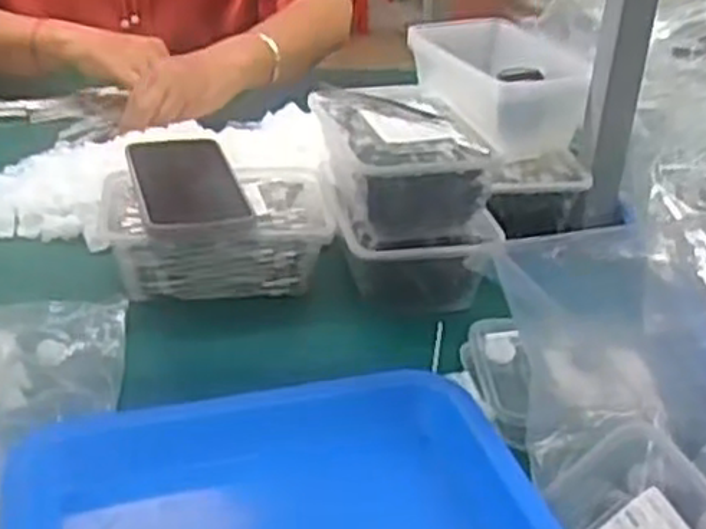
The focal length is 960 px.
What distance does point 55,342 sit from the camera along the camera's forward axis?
646mm

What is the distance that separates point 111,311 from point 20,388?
87 mm

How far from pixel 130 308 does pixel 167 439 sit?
158 mm

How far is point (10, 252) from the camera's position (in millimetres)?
780

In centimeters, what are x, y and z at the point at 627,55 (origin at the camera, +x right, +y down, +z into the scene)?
(22.2, -16.9, 77.0)

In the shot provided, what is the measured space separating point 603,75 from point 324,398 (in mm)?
388

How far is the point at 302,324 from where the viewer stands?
715 millimetres

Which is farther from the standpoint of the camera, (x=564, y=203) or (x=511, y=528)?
(x=564, y=203)

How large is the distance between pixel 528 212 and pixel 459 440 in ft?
1.09

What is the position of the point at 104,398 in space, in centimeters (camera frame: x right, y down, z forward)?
(-15.8, 8.5, 61.4)

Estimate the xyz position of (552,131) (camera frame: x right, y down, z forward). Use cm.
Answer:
(17.6, -11.7, 84.0)

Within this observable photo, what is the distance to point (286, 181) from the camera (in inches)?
30.56

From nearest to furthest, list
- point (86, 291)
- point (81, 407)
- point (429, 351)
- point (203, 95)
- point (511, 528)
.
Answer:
1. point (511, 528)
2. point (81, 407)
3. point (429, 351)
4. point (86, 291)
5. point (203, 95)

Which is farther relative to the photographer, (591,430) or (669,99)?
(669,99)

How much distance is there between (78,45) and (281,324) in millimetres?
439

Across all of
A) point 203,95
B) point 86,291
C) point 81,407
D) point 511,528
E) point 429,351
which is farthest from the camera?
point 203,95

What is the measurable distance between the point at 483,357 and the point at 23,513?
0.32 metres

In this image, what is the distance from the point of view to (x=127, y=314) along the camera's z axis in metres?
0.67

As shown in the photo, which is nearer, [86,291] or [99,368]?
[99,368]

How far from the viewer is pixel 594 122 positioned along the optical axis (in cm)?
80.6

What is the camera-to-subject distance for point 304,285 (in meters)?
0.74

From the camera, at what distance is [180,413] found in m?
0.56

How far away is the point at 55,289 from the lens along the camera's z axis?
0.76 meters
